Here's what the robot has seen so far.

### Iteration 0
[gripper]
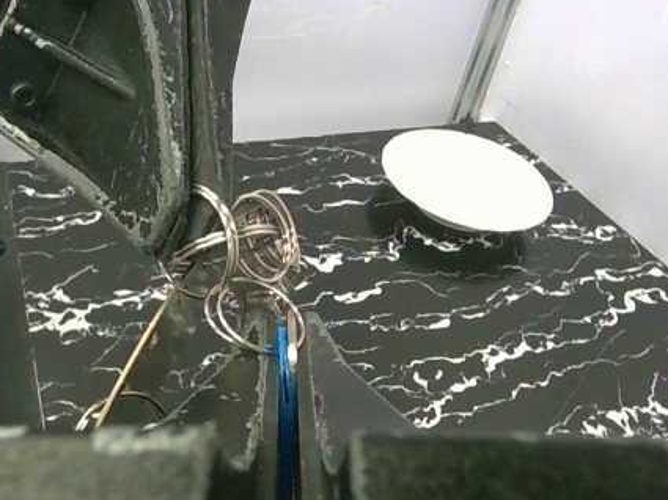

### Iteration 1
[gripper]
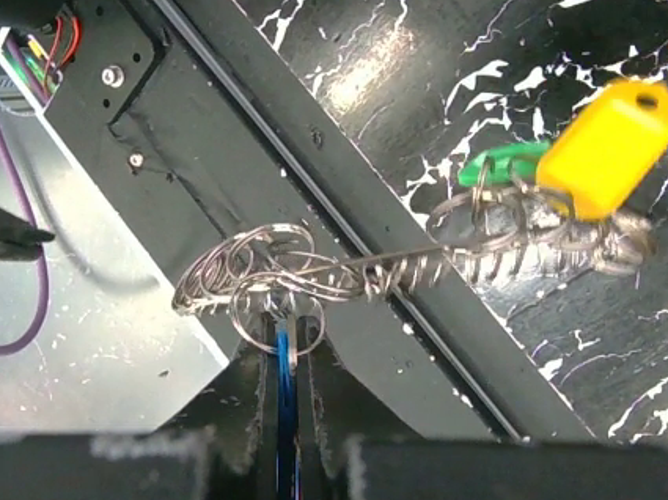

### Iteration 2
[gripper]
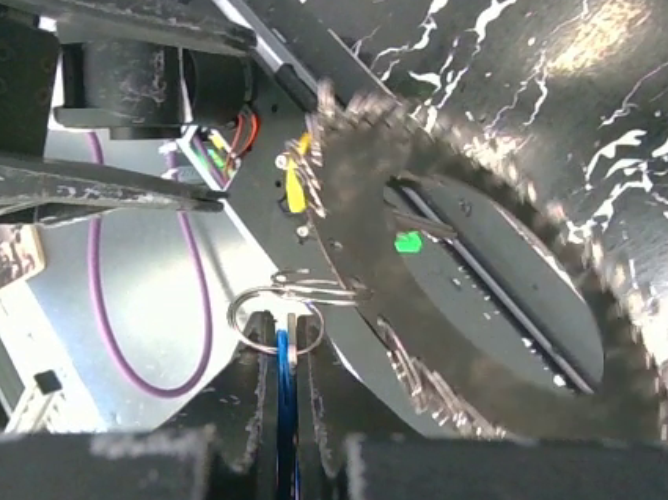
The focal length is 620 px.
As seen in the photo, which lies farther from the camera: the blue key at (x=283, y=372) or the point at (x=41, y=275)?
The point at (x=41, y=275)

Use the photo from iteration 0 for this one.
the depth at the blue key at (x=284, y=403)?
Approx. 10.2 cm

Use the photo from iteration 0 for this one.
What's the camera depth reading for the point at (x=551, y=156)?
Approx. 89.4 cm

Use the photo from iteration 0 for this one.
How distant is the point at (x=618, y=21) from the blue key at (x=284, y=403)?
Approx. 80.5 cm

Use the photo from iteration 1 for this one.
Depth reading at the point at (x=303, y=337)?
Approx. 12.4 cm

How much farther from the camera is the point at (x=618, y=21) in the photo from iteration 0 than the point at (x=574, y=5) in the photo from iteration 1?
48.6 cm

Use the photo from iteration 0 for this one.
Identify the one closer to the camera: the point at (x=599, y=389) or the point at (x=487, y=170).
The point at (x=599, y=389)

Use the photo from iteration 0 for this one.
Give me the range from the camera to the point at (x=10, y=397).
Approx. 45.3 cm

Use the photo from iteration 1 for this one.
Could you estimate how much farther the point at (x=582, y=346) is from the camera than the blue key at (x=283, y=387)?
Approx. 21.5 cm

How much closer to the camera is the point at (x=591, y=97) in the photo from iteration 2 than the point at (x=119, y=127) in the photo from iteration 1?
5.5 cm

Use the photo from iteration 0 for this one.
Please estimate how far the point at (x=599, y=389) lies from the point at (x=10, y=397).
Approx. 50.7 cm

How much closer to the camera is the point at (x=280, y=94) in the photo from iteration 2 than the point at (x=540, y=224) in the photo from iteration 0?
31.8 cm

